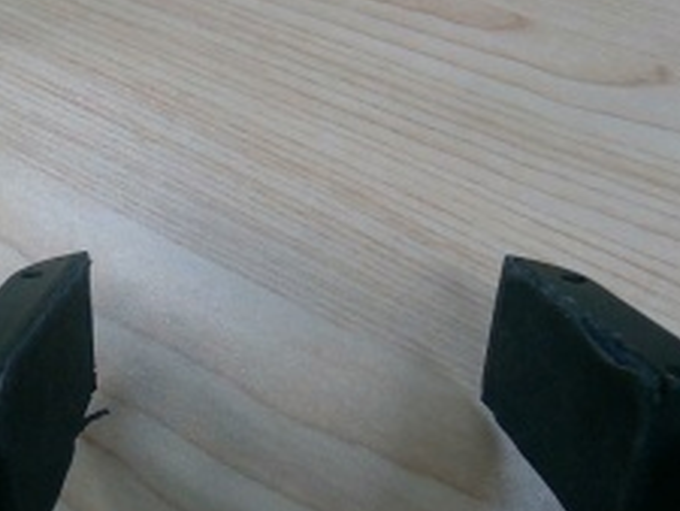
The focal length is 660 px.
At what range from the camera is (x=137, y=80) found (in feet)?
0.472

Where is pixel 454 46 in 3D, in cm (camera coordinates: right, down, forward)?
(2.6, -4.9, 16.2)

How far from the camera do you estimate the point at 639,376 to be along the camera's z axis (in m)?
0.071

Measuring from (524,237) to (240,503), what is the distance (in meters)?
0.075

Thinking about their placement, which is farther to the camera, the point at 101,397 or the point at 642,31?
the point at 642,31

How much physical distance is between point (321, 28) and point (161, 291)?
0.261 feet

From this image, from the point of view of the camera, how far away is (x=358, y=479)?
0.106 meters

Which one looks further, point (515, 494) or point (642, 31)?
point (642, 31)

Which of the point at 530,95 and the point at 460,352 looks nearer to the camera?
the point at 460,352

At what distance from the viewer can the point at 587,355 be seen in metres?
0.078

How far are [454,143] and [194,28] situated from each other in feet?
0.218

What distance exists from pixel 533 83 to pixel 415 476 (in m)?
0.096

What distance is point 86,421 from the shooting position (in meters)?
0.101

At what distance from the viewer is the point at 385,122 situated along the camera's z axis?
0.147m

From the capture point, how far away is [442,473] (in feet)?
0.357

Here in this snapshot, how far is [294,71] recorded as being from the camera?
0.152m

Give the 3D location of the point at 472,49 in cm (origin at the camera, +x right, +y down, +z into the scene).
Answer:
(3.0, -4.8, 16.3)

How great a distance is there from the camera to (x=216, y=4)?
16.0 centimetres

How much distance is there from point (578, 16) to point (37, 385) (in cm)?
15.7

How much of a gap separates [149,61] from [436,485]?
108 millimetres

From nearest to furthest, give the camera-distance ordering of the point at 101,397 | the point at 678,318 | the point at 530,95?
the point at 101,397
the point at 678,318
the point at 530,95

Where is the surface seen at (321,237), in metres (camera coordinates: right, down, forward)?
(-0.004, -0.003, 0.129)

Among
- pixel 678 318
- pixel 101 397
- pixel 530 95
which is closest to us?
pixel 101 397
